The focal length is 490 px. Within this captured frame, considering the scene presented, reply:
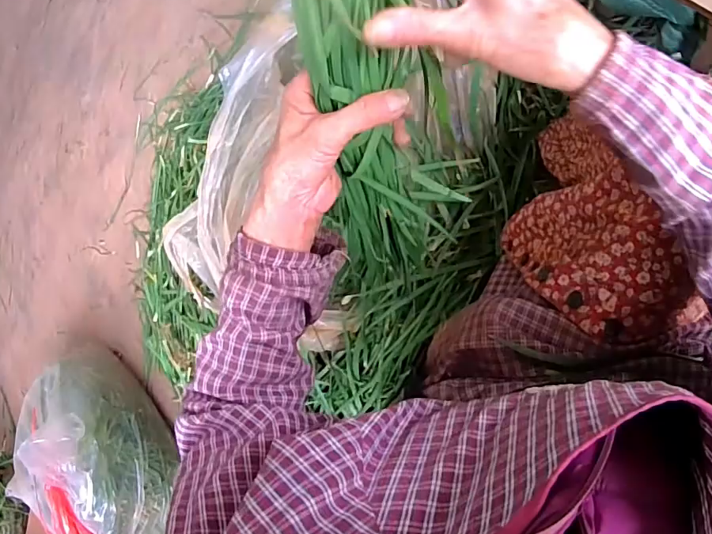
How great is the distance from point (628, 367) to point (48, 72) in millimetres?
1994

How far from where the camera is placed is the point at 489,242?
2.241ft

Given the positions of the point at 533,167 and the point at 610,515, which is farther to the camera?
the point at 533,167

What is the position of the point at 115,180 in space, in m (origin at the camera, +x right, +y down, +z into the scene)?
(-0.679, -0.230, 1.240)

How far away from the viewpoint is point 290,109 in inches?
12.10

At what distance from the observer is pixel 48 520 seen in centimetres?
85.5

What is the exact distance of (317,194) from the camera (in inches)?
12.74

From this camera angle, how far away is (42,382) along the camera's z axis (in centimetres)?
96.9

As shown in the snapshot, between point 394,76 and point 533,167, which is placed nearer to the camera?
point 394,76

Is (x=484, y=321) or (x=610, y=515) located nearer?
(x=610, y=515)

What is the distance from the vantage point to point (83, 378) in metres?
0.957

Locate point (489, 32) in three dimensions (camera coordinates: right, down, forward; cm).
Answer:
(6.7, -11.3, 21.3)

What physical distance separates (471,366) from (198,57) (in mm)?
1036

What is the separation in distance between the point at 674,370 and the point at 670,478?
7.46 inches

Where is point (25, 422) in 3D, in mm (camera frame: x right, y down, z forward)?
(-834, 427, 993)

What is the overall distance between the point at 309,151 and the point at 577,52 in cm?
16.9

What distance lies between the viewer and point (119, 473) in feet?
2.734

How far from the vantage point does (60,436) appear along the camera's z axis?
0.780m

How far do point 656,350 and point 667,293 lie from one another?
6.9 cm

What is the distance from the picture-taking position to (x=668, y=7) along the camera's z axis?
410 millimetres

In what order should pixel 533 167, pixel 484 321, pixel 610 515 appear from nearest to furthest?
pixel 610 515
pixel 484 321
pixel 533 167

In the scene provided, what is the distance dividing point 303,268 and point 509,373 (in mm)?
203

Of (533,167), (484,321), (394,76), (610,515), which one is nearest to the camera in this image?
(610,515)
